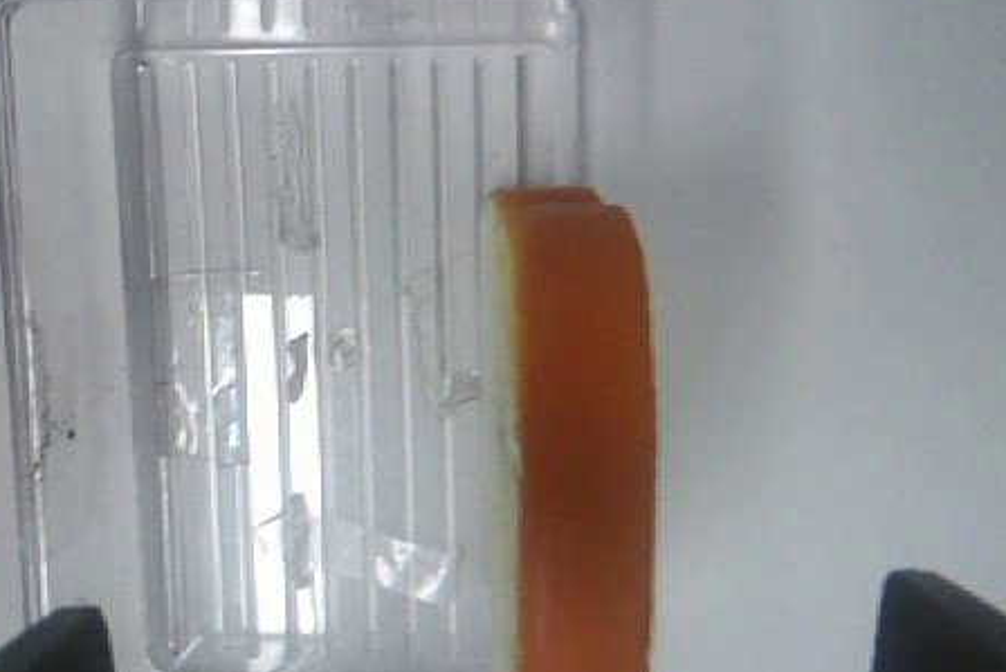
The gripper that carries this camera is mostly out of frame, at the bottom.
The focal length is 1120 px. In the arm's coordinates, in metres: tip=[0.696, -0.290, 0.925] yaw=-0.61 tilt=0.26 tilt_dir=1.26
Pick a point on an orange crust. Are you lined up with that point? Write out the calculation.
Orange crust: pixel (580, 288)
Where the gripper would land: (492, 557)
Offset right in the picture ≈ 0.013 m
Offset up in the picture ≈ 0.039 m
Picture right, in the arm's axes = (cos(yaw), sin(yaw)) = (cos(-0.61), sin(-0.61)) = (0.820, -0.573)
Picture up, in the arm's axes = (-sin(yaw), cos(yaw)) = (0.573, 0.820)
Move = offset right × picture right + offset up × picture up = 0.013 × (0.820, -0.573) + 0.039 × (0.573, 0.820) = (0.033, 0.025) m
New position = tip + move = (0.696, -0.290) + (0.033, 0.025) = (0.729, -0.265) m
Length of the move = √(0.033² + 0.025²) = 0.041 m
Lined up (within 0.02 m)? 0.041 ≥ 0.02, so no
